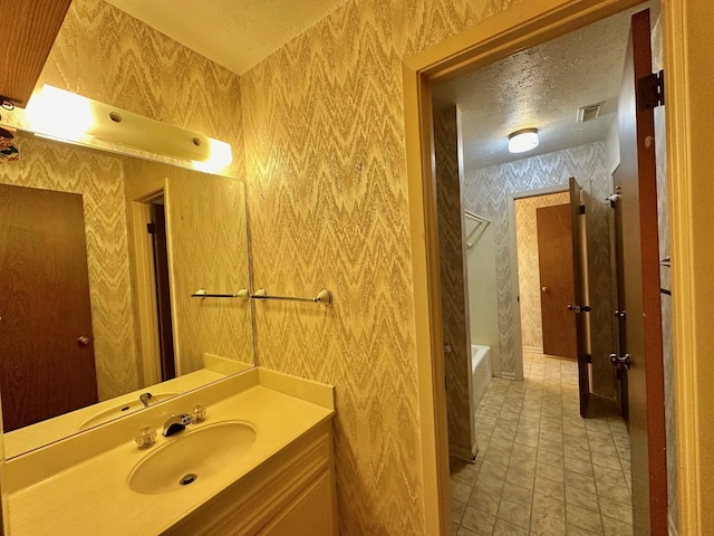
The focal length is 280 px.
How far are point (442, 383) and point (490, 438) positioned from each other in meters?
1.63

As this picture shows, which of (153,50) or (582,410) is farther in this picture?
(582,410)

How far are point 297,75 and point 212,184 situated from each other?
2.16ft

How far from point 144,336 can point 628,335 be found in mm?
2078

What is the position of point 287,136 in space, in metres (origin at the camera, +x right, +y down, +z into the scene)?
(-0.33, -0.61, 1.31)

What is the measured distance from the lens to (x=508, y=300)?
3.12m

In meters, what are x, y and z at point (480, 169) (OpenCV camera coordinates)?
(1.45, -1.16, 3.28)

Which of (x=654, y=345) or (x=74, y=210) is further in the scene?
(x=74, y=210)

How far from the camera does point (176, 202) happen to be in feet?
4.18

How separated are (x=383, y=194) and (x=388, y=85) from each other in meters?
0.39

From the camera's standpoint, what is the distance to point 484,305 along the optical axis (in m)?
3.24

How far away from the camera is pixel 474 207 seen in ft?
10.9

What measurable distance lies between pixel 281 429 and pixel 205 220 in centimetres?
102

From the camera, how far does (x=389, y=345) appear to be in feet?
3.50

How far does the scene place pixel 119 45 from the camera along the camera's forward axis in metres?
1.09

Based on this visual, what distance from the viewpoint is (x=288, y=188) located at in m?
1.32

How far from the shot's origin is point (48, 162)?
940 millimetres

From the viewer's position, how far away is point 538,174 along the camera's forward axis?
9.68ft

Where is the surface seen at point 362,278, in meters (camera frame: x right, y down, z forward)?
(0.02, 0.04, 1.12)

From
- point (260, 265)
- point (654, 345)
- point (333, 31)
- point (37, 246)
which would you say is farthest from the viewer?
point (260, 265)

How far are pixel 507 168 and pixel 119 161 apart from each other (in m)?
3.37

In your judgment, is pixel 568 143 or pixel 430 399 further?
pixel 568 143

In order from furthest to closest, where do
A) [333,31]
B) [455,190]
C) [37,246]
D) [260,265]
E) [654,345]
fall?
1. [455,190]
2. [260,265]
3. [333,31]
4. [37,246]
5. [654,345]
